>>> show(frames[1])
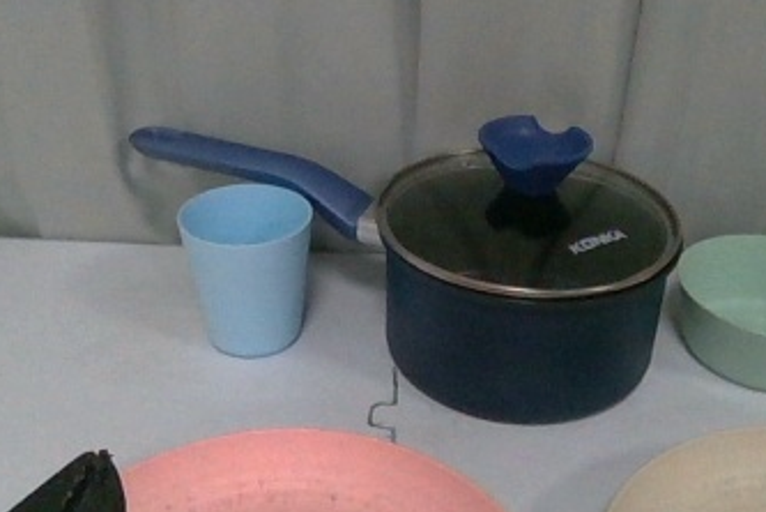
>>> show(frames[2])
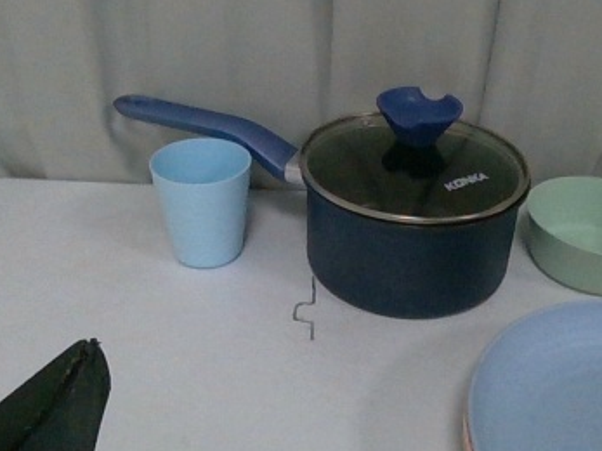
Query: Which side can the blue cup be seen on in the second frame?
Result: left
